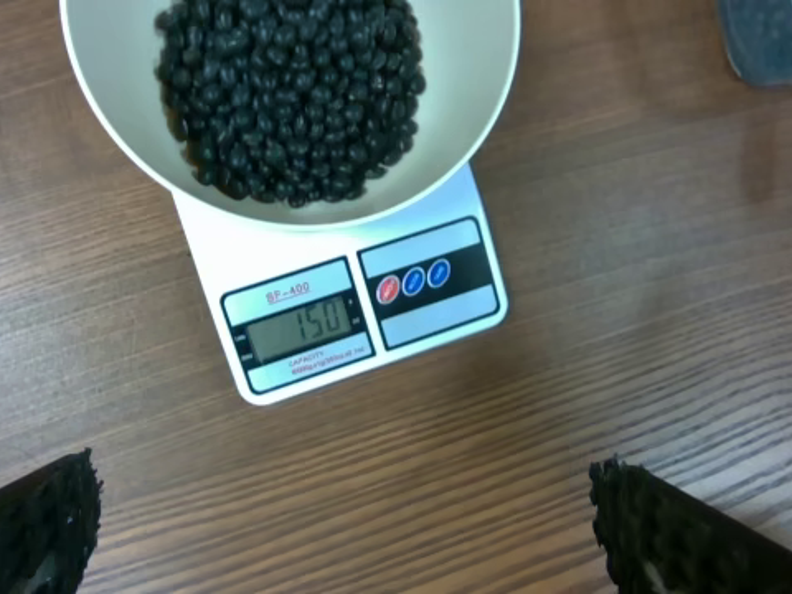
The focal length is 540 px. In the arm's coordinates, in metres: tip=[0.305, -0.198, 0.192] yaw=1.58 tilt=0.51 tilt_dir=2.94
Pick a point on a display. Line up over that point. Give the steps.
Display: at (301, 329)
Where the gripper would land: (316, 375)
Error right in the image: about -0.009 m
Error up in the image: about 0.024 m
Image right, in the arm's axes = (cos(yaw), sin(yaw)) = (cos(1.58), sin(1.58)) = (-0.009, 1.000)
Image up, in the arm's axes = (-sin(yaw), cos(yaw)) = (-1.000, -0.009)
Move = error right * image right + error up * image up = -0.009 * (-0.009, 1.000) + 0.024 * (-1.000, -0.009) = (-0.024, -0.009) m
Goal = tip + move = (0.305, -0.198) + (-0.024, -0.009) = (0.281, -0.207) m
Distance to move = sqrt((-0.024)^2 + (-0.009)^2) = 0.026 m
Lined up before the move (within 0.02 m)? 0.026 >= 0.02, so no
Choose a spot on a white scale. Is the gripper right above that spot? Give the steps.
White scale: at (334, 302)
Where the gripper would land: (316, 375)
Error right in the image: about 0.008 m
Error up in the image: about 0.038 m
Image right, in the arm's axes = (cos(yaw), sin(yaw)) = (cos(1.58), sin(1.58)) = (-0.009, 1.000)
Image up, in the arm's axes = (-sin(yaw), cos(yaw)) = (-1.000, -0.009)
Move = error right * image right + error up * image up = 0.008 * (-0.009, 1.000) + 0.038 * (-1.000, -0.009) = (-0.038, 0.008) m
Goal = tip + move = (0.305, -0.198) + (-0.038, 0.008) = (0.267, -0.190) m
Distance to move = sqrt((-0.038)^2 + 0.008^2) = 0.039 m
Lined up (within 0.02 m)? 0.039 >= 0.02, so no
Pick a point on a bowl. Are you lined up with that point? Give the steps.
Bowl: at (469, 30)
Where the gripper would land: (316, 375)
Error right in the image: about 0.062 m
Error up in the image: about 0.156 m
Image right, in the arm's axes = (cos(yaw), sin(yaw)) = (cos(1.58), sin(1.58)) = (-0.009, 1.000)
Image up, in the arm's axes = (-sin(yaw), cos(yaw)) = (-1.000, -0.009)
Move = error right * image right + error up * image up = 0.062 * (-0.009, 1.000) + 0.156 * (-1.000, -0.009) = (-0.157, 0.061) m
Goal = tip + move = (0.305, -0.198) + (-0.157, 0.061) = (0.148, -0.137) m
Distance to move = sqrt((-0.157)^2 + 0.061^2) = 0.168 m
Lined up (within 0.02 m)? 0.168 >= 0.02, so no
